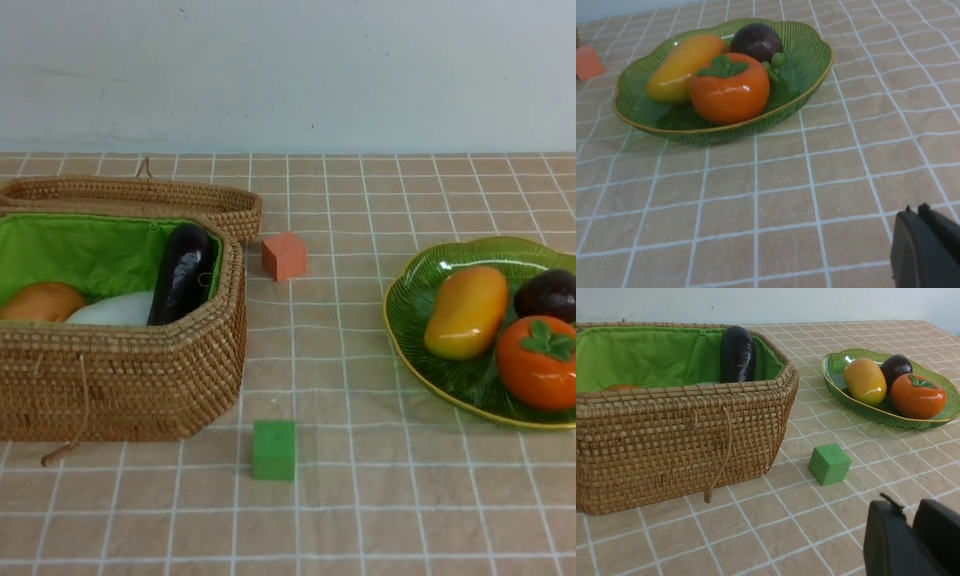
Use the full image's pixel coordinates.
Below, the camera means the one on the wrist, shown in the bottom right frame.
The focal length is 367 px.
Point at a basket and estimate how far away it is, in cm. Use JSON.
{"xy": [662, 437], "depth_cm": 33.1}
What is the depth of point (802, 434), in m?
0.530
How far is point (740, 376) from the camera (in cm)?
42.1
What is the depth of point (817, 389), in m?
0.656
